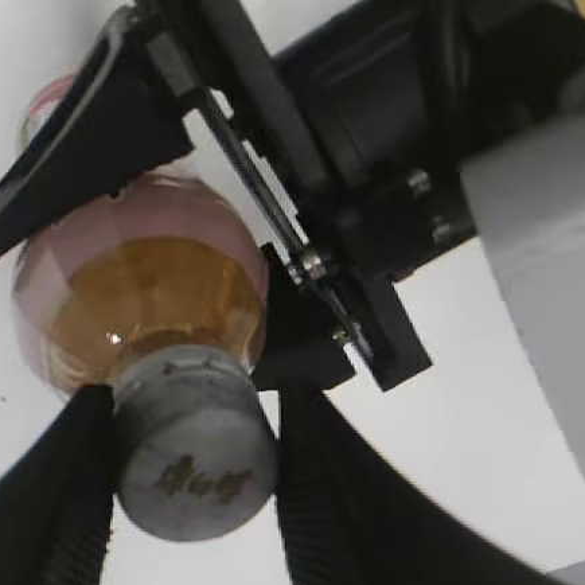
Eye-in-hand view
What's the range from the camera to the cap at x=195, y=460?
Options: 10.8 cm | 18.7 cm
10.8 cm
